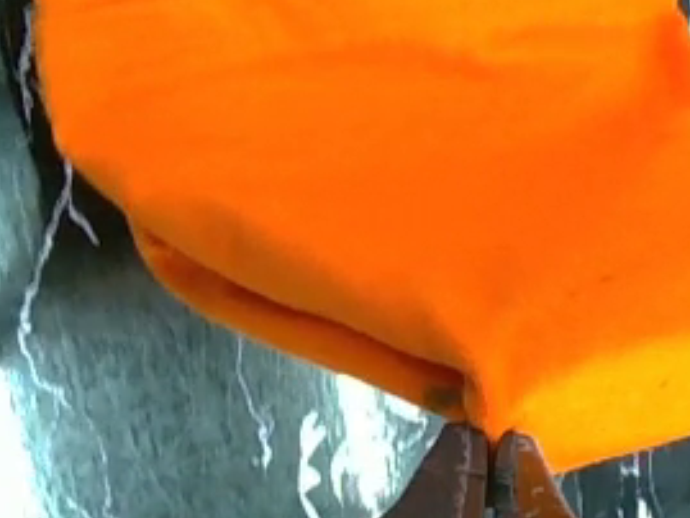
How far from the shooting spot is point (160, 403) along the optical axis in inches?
10.59

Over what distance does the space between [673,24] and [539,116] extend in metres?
0.090

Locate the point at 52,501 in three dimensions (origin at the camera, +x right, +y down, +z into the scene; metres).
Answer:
(-0.071, 0.060, 0.255)

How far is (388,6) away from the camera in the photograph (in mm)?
278

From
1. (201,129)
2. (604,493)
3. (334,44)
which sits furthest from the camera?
(604,493)

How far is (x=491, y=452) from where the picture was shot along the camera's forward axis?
0.130 m

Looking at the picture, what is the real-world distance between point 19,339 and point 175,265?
0.160 feet

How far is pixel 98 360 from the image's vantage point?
26.1cm

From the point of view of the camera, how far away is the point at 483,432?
141mm

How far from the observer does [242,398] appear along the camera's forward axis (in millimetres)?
281

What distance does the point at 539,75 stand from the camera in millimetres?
295

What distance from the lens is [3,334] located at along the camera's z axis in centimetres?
24.9

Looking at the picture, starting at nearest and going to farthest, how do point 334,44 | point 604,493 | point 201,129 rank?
1. point 201,129
2. point 334,44
3. point 604,493

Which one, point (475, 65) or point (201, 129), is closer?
point (201, 129)

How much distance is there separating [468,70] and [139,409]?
0.128 m

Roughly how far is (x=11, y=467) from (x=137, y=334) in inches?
1.70

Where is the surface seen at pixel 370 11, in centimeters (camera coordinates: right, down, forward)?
(0.8, -6.6, 27.5)

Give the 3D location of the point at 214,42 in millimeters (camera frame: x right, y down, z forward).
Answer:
(-30, -52, 253)

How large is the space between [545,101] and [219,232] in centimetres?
12.0

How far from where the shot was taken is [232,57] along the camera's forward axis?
255 millimetres

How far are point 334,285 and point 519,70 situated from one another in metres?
0.144

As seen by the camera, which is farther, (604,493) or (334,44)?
(604,493)
